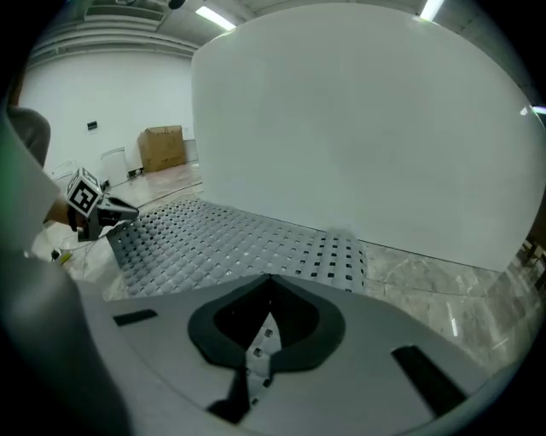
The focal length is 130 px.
the surface at (x=317, y=122) observed depth ... 0.221m.
the surface at (x=171, y=117) observed depth ... 1.791m.
the surface at (x=345, y=106) observed depth ... 0.182m.
the surface at (x=165, y=210) observed depth ... 0.390m.
the surface at (x=326, y=141) observed depth ... 0.233m.
the surface at (x=302, y=180) observed depth ... 0.293m.
the surface at (x=168, y=145) camera range ... 1.425m.
